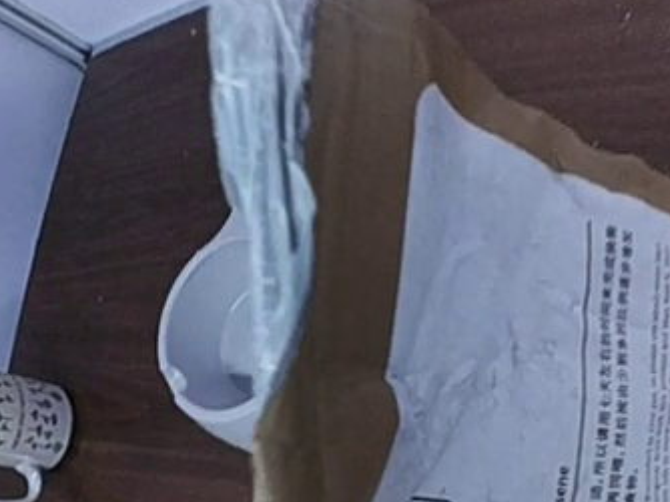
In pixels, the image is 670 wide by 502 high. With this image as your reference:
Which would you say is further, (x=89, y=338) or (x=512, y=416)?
(x=89, y=338)

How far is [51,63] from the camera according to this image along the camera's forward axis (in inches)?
32.83

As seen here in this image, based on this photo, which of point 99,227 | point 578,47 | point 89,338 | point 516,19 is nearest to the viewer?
point 578,47

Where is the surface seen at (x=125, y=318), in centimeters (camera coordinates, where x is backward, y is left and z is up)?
(-60.2, 19.2, -6.1)

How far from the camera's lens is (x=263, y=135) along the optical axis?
0.277 feet

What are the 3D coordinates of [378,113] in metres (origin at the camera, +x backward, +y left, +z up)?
(-0.109, -0.007, 0.022)

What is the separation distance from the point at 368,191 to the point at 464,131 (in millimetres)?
34

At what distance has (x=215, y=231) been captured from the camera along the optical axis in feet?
1.88

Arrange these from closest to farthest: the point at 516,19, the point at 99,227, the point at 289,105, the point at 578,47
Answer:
the point at 289,105 → the point at 578,47 → the point at 516,19 → the point at 99,227

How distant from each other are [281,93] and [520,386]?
8.1 centimetres

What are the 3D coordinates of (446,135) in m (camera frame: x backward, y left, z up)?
(-0.126, -0.021, 0.022)

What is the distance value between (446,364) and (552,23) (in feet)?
1.33

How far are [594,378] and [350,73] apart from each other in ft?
0.30

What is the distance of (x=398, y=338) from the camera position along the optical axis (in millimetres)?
114

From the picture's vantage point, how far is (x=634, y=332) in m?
0.15

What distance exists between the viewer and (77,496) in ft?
1.84

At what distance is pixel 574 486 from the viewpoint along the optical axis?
0.14 meters

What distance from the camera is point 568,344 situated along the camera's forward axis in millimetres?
144

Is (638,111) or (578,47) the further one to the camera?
(578,47)

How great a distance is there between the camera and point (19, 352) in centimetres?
68.9

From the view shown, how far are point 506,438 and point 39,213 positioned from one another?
749 mm

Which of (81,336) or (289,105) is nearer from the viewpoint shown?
(289,105)

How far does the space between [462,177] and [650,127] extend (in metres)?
0.32
